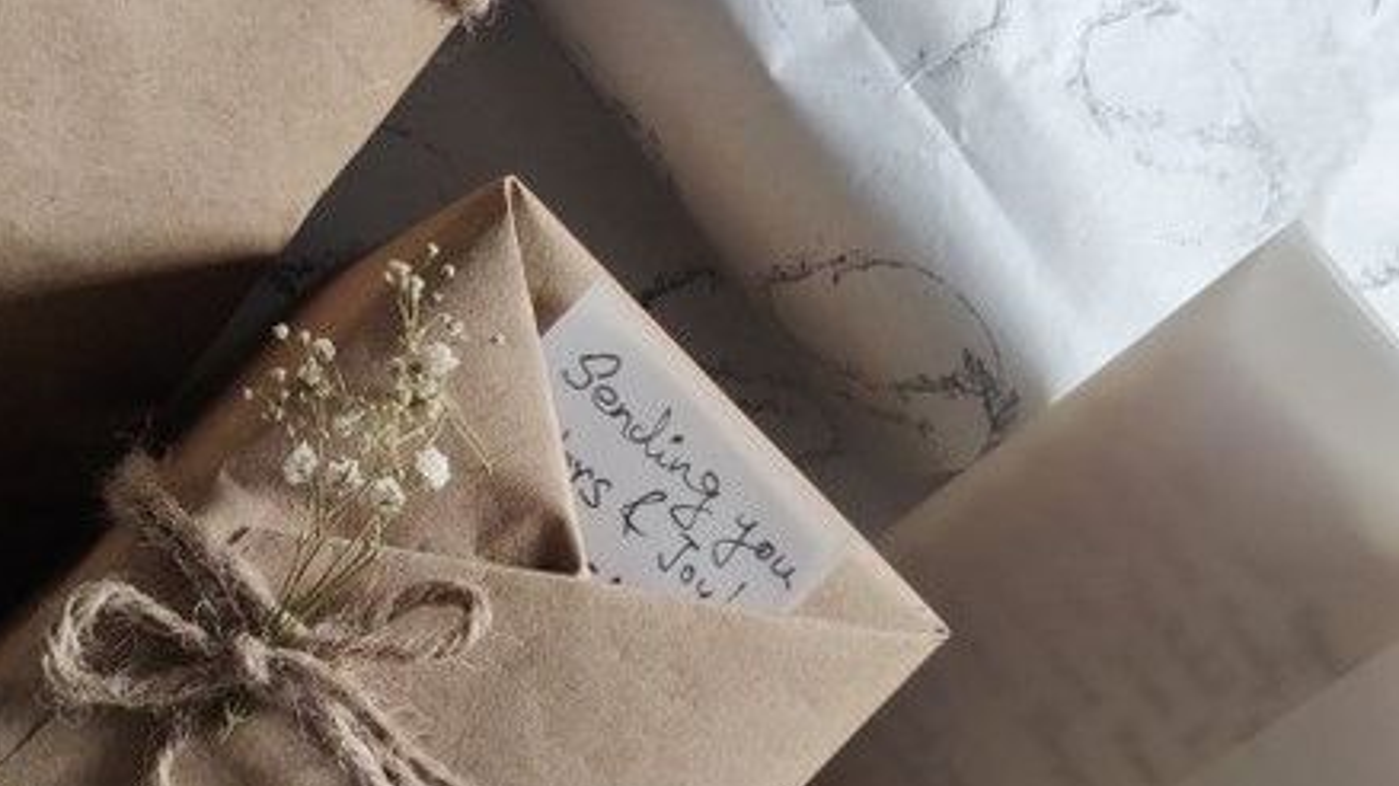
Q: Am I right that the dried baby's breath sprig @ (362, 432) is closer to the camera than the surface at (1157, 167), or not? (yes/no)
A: Yes
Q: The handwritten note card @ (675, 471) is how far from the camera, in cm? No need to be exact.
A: 46 centimeters
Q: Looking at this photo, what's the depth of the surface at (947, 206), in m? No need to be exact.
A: 0.52 meters
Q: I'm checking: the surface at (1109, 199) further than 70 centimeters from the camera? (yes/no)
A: No
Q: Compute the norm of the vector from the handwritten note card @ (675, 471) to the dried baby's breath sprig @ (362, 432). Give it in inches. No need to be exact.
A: 2 inches
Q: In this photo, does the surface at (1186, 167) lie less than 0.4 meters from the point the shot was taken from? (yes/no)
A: No
